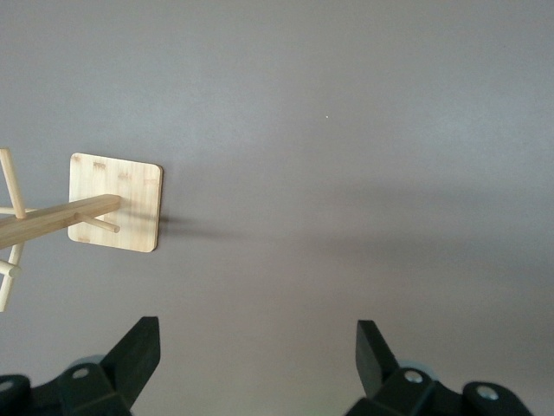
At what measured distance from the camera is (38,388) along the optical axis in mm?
105

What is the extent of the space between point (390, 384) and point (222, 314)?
0.567 m

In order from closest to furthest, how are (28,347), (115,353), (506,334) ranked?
1. (115,353)
2. (506,334)
3. (28,347)

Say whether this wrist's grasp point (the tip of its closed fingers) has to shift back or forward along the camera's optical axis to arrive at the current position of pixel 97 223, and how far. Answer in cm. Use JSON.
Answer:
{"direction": "forward", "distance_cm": 30.6}

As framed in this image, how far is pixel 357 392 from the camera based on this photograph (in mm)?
655

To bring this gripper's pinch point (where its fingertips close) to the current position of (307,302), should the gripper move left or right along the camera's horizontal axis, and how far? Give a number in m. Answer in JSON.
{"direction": "right", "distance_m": 0.063}

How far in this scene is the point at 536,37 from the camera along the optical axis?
0.536m

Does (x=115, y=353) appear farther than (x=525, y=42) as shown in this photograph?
No

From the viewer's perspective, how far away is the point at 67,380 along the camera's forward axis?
4.02 inches

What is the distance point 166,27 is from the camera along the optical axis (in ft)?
1.811

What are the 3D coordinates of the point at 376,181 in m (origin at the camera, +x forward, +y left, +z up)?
(0.584, -0.168, 0.052)

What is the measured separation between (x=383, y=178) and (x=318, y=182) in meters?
0.113

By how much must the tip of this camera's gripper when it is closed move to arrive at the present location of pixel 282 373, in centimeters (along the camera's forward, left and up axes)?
(49.0, -1.6, -25.5)

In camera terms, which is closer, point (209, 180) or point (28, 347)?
point (209, 180)

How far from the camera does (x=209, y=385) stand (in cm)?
66.5

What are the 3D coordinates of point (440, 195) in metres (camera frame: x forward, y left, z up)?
(0.584, -0.281, 0.028)

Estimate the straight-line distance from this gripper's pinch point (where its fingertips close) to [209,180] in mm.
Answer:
460

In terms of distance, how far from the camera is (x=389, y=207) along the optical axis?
591 millimetres

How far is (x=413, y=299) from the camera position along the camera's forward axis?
61.8 cm

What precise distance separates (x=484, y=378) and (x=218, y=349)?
516 millimetres

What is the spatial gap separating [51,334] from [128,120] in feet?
1.481

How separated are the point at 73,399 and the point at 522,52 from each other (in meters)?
0.707

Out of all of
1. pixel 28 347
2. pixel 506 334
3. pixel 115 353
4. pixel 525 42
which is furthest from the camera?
pixel 28 347

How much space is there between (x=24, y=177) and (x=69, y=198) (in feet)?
0.306

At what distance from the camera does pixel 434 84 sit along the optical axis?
0.553 meters

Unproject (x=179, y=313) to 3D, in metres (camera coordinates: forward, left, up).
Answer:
(0.640, 0.192, -0.194)
